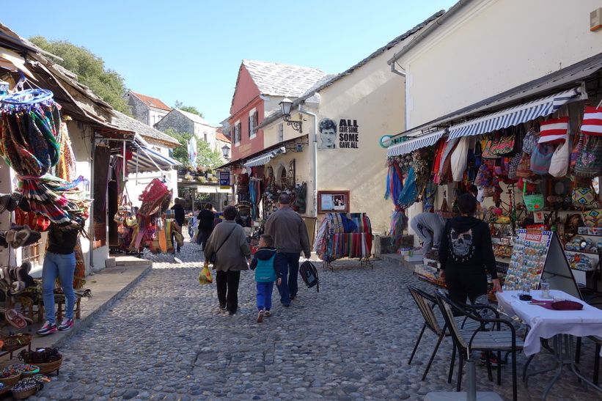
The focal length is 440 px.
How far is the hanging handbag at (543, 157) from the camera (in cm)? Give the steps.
Edge pixels: (545, 144), (537, 174)
Real span across the line of sight: about 38.3 cm
Span in the image = sqrt((545 - 537)^2 + (174 - 144)^2) = 31 px
Depth = focal length * real span / span in the image = 440 * 38.3 / 31 = 543.6 cm
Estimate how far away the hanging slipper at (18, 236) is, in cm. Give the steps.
Edge pixels: (4, 237), (29, 237)
Real span across the line of sight: about 27.5 cm
Span in the image = 29 - 4 = 25 px
Depth = focal length * real span / span in the image = 440 * 27.5 / 25 = 484.0 cm
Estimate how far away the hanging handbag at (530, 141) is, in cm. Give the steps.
Edge pixels: (536, 130), (523, 151)
Real span across the line of sight: about 31.9 cm
Span in the image = sqrt((536 - 523)^2 + (151 - 130)^2) = 25 px
Depth = focal length * real span / span in the image = 440 * 31.9 / 25 = 561.4 cm
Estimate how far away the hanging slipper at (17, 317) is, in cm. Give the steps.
Edge pixels: (5, 311), (26, 326)
Real span across the line of sight: about 29.4 cm
Span in the image = sqrt((26 - 5)^2 + (326 - 311)^2) = 26 px
Depth = focal length * real span / span in the image = 440 * 29.4 / 26 = 497.5 cm
